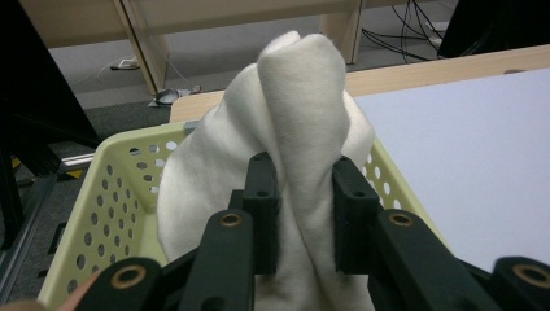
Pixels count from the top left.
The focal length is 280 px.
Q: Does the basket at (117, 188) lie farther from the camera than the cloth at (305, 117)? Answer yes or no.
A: Yes
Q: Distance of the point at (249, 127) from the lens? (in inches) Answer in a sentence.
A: From the lens, the point at (249, 127) is about 4.2in away.
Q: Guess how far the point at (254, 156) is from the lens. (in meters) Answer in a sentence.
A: The point at (254, 156) sits 0.101m from the camera.
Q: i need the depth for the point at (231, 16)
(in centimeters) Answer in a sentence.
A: Measured from the camera, the point at (231, 16) is 148.3cm away.
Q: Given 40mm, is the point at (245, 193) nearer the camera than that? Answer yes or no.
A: No
